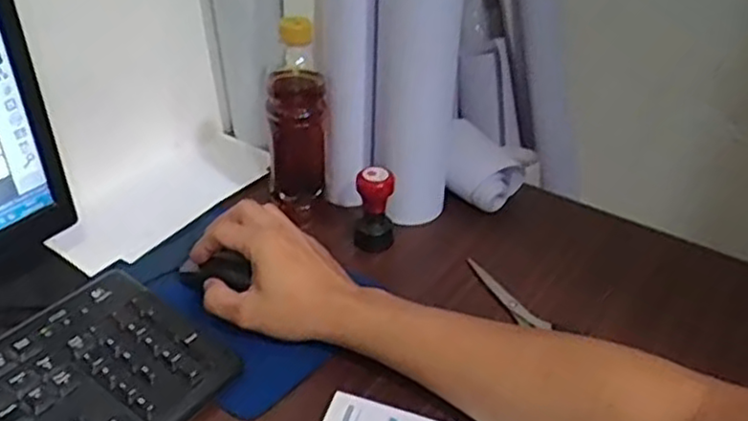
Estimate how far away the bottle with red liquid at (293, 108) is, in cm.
66.9
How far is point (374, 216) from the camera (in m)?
0.64
